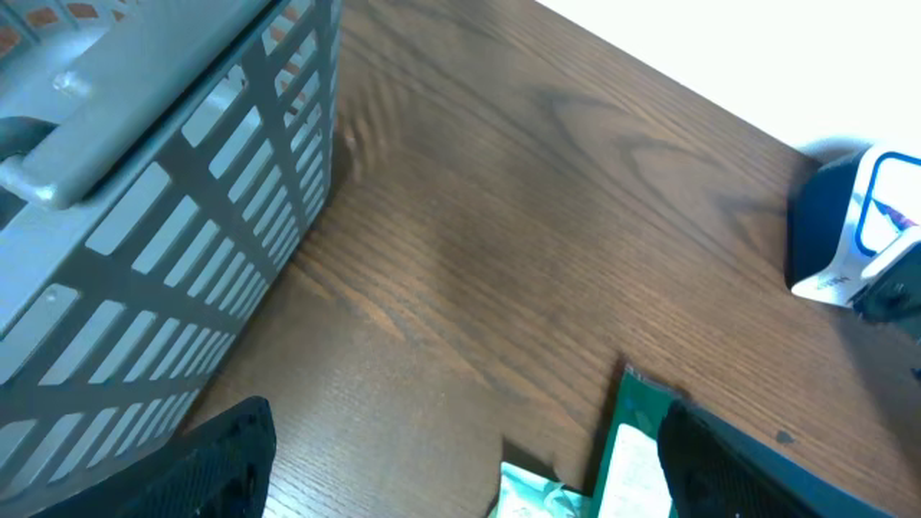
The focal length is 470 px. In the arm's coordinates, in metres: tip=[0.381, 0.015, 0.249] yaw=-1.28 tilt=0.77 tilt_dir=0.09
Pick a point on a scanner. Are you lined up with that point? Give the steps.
Scanner: at (864, 232)
Spot straight below the gripper: (391, 407)
Offset right in the image: about 0.357 m
Offset up in the image: about 0.136 m
Image right, in the arm's axes = (cos(yaw), sin(yaw)) = (cos(-1.28), sin(-1.28)) = (0.287, -0.958)
Image up, in the arm's axes = (-sin(yaw), cos(yaw)) = (0.958, 0.287)
Move = offset right * image right + offset up * image up = 0.357 * (0.287, -0.958) + 0.136 * (0.958, 0.287) = (0.233, -0.303) m
New position = tip + move = (0.381, 0.015) + (0.233, -0.303) = (0.614, -0.288) m
Length of the move = sqrt(0.233^2 + (-0.303)^2) = 0.382 m
Lined up (within 0.02 m)? 0.382 >= 0.02, so no
